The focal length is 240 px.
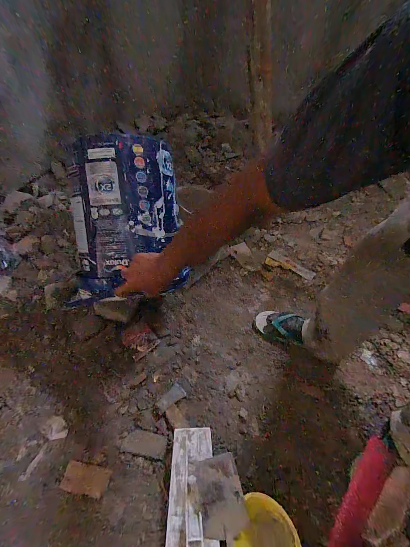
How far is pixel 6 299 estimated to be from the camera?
84.5 cm

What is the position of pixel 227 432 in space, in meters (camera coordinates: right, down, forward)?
(0.058, 0.404, 0.604)

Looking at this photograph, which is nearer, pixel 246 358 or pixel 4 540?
pixel 4 540

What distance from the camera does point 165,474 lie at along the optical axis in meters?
0.551

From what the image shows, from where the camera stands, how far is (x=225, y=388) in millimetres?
692

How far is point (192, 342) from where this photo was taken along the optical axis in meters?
0.775

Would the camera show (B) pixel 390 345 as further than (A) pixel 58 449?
Yes

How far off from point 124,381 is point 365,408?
674 mm

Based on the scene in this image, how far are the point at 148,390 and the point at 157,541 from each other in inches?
11.30

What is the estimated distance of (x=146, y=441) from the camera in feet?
1.894

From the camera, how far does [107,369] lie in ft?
2.259

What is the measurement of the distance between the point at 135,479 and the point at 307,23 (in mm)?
901

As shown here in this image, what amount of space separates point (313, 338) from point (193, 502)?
552 mm

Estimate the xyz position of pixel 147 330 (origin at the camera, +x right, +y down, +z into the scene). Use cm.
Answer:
(-18.6, 18.6, 77.3)

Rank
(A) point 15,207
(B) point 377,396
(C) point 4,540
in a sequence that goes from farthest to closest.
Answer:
(A) point 15,207
(B) point 377,396
(C) point 4,540

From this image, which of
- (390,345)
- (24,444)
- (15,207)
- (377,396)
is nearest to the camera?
(24,444)

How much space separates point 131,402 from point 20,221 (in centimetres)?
87.8

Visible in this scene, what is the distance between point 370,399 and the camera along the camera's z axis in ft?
2.214

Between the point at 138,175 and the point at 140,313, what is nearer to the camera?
the point at 138,175

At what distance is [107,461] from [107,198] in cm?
60.0

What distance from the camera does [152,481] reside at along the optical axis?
0.541m

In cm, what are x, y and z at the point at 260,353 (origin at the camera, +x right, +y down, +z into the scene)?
(17.8, 25.9, 76.7)

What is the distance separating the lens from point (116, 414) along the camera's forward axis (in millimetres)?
613
